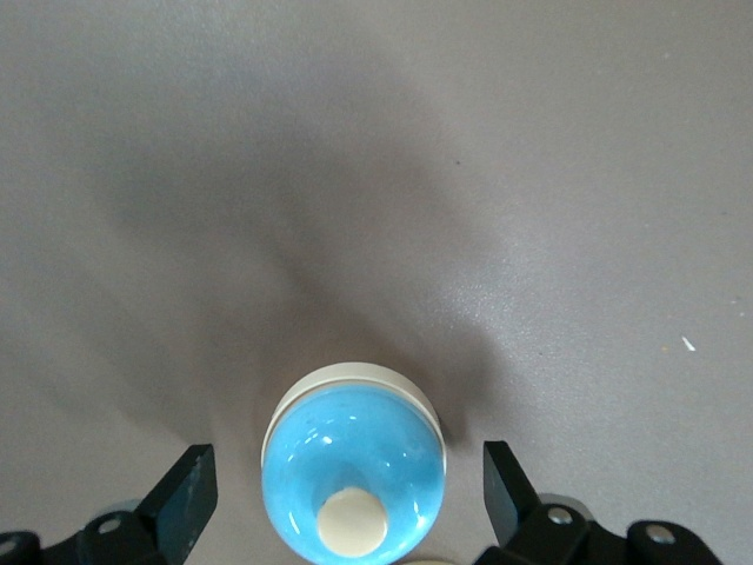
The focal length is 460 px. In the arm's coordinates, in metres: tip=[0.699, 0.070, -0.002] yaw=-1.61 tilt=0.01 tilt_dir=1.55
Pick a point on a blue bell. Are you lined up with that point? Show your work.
Blue bell: at (353, 466)
Going straight down, the gripper lands at: (349, 450)
Error right in the image ≈ 0.004 m
Error up in the image ≈ 0.015 m (measured in the arm's xy plane; from this camera angle, the point appears below the landing spot)
Image right, in the arm's axes = (cos(yaw), sin(yaw)) = (cos(-1.61), sin(-1.61)) = (-0.039, -0.999)
Image up, in the arm's axes = (-sin(yaw), cos(yaw)) = (0.999, -0.039)
Move = error right × image right + error up × image up = 0.004 × (-0.039, -0.999) + 0.015 × (0.999, -0.039) = (0.015, -0.005) m
Target = tip + move = (0.699, 0.070) + (0.015, -0.005) = (0.714, 0.065) m
Distance to move = √(0.015² + (-0.005)²) = 0.016 m
Lined up (within 0.02 m)? 0.016 < 0.02, so yes
